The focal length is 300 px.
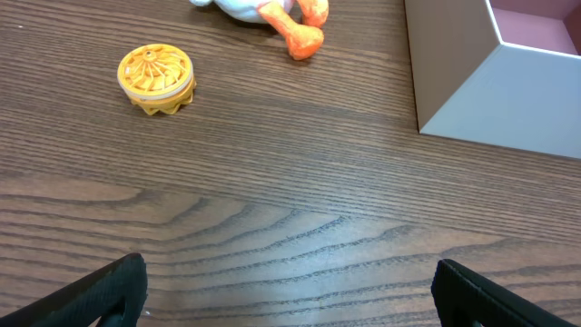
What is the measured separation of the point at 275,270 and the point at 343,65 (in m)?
0.184

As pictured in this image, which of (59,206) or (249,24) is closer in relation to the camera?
(59,206)

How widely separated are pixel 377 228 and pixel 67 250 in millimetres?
192

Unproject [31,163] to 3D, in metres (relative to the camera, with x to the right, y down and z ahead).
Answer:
(-0.172, -0.001, 0.192)

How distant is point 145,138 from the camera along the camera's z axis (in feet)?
0.687

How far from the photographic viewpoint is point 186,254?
0.178m

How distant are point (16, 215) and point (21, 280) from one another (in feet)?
0.130

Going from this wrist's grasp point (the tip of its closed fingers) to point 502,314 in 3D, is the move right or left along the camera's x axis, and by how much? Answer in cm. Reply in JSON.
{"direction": "right", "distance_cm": 4.8}

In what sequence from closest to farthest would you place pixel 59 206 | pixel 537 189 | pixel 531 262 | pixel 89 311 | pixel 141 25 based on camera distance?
1. pixel 89 311
2. pixel 59 206
3. pixel 531 262
4. pixel 537 189
5. pixel 141 25

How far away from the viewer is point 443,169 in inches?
8.96

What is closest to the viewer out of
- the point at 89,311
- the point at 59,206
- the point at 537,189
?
the point at 89,311

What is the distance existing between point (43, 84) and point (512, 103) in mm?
342

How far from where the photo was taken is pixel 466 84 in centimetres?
19.2

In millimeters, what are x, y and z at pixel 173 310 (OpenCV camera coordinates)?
(-66, 82, 164)

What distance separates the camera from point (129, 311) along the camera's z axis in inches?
3.35

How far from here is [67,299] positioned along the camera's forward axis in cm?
6.4

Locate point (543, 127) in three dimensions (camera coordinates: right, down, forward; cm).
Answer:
(19.4, -2.9, 22.5)

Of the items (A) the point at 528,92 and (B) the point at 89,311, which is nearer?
(B) the point at 89,311

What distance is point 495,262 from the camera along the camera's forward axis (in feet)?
0.654

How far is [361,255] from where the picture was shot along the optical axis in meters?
0.191

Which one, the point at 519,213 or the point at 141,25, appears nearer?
the point at 519,213

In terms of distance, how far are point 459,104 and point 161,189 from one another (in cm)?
21.6

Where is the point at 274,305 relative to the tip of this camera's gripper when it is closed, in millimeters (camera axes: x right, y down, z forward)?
(-9, 49, 76)

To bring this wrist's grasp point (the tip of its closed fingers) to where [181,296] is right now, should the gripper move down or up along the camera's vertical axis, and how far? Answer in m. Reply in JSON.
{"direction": "down", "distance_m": 0.042}

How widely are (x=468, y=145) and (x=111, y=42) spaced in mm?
310

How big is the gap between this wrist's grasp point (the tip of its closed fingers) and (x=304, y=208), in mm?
106

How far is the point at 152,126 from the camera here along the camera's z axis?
215 mm
